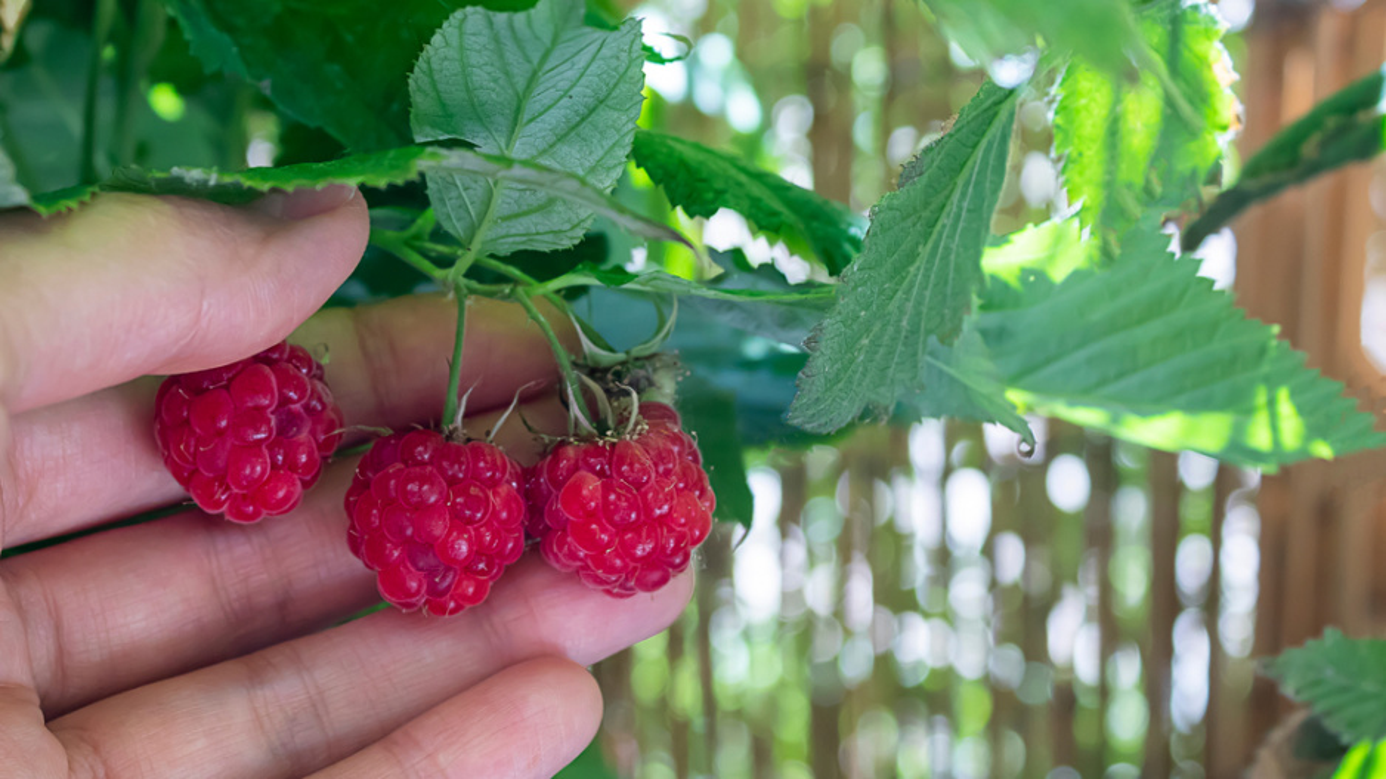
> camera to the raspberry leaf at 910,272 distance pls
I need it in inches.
4.7 in
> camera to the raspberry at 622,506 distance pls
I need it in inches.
5.5 in
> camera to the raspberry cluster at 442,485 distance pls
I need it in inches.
5.6 in
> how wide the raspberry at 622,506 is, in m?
0.020 m
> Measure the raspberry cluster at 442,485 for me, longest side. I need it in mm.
68 mm
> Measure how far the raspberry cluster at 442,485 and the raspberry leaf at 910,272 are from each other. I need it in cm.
6.1 cm
